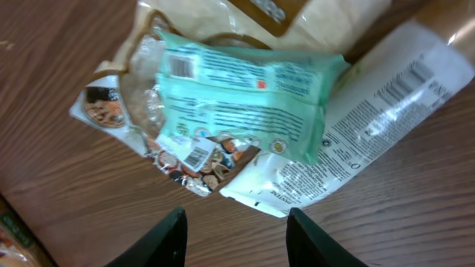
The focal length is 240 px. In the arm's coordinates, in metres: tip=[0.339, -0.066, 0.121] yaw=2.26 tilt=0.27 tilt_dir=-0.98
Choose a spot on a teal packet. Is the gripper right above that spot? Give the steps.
Teal packet: at (248, 93)
Spot straight below the gripper: (266, 141)
Error right in the picture: about -0.013 m
Error up in the picture: about 0.031 m
Picture right, in the arm's axes = (cos(yaw), sin(yaw)) = (cos(2.26), sin(2.26)) = (-0.636, 0.772)
Picture up, in the arm's axes = (-sin(yaw), cos(yaw)) = (-0.772, -0.636)
Move = error right * picture right + error up * picture up = -0.013 * (-0.636, 0.772) + 0.031 * (-0.772, -0.636) = (-0.016, -0.030) m
Target = tip + move = (0.339, -0.066) + (-0.016, -0.030) = (0.323, -0.096) m
Length of the move = sqrt((-0.016)^2 + (-0.030)^2) = 0.034 m
Lined up (within 0.02 m)? 0.034 >= 0.02, so no
